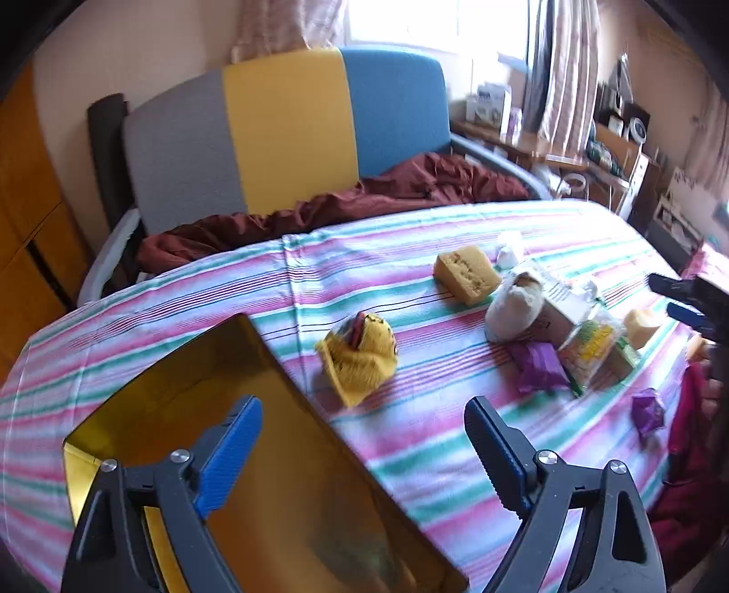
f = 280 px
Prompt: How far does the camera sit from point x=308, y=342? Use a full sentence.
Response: In camera coordinates, point x=308, y=342 has a depth of 27.5 cm.

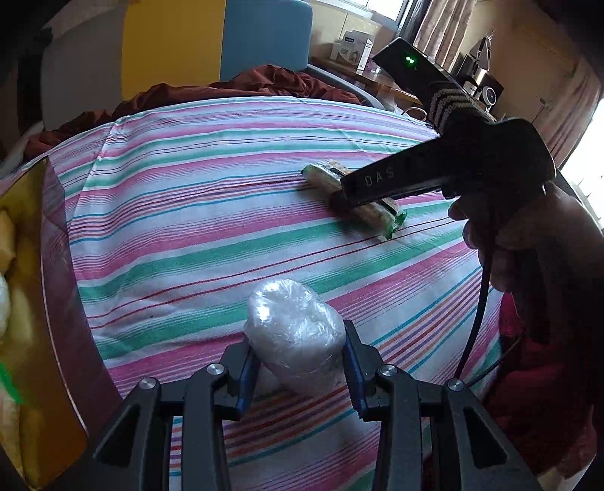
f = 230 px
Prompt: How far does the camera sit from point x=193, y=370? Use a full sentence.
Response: In camera coordinates, point x=193, y=370 has a depth of 10.8 cm.

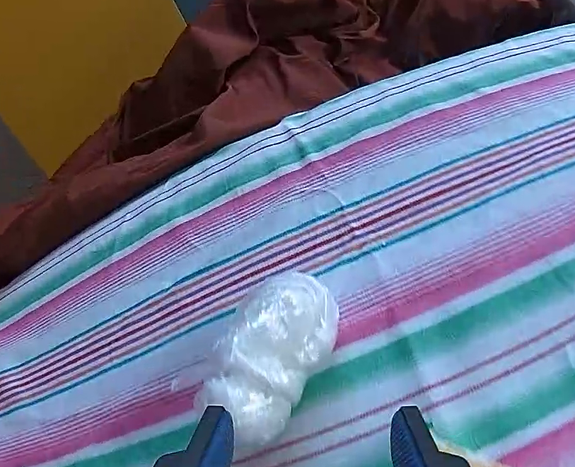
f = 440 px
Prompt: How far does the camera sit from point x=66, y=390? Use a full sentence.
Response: In camera coordinates, point x=66, y=390 has a depth of 22.0 cm.

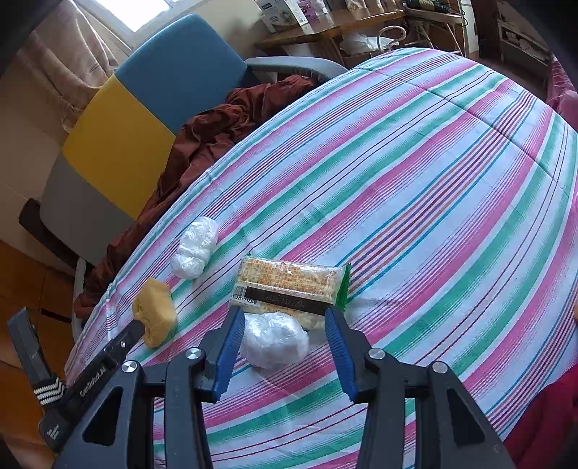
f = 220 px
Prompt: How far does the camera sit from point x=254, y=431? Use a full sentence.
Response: In camera coordinates, point x=254, y=431 has a depth of 14.8 cm.

